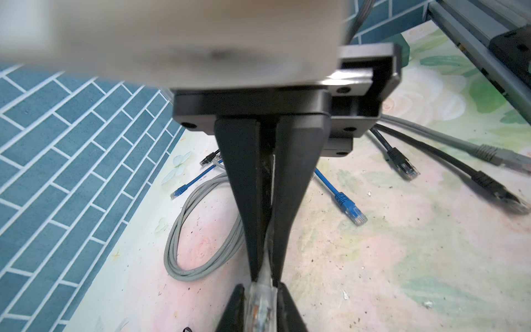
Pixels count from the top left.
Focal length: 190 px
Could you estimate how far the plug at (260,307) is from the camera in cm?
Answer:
Approximately 7.9 cm.
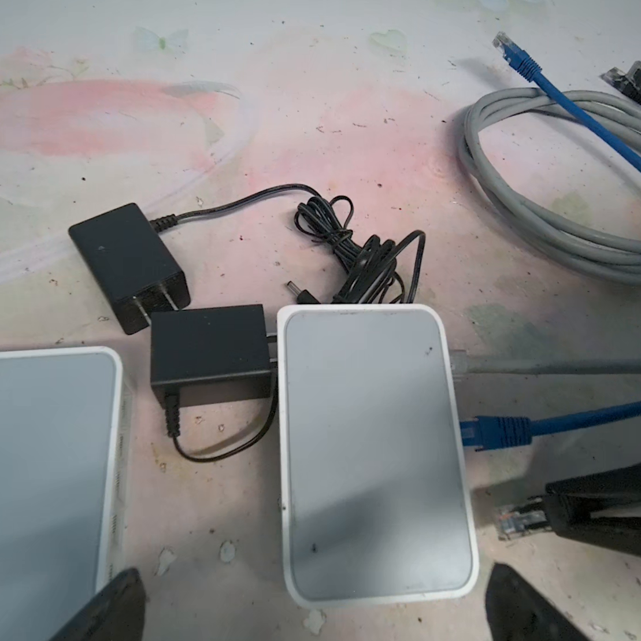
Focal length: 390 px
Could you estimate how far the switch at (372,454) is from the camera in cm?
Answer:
Approximately 14.7 cm.
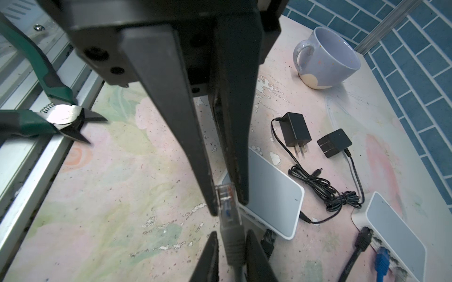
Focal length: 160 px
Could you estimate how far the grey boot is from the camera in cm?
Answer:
Approximately 8.8 cm.
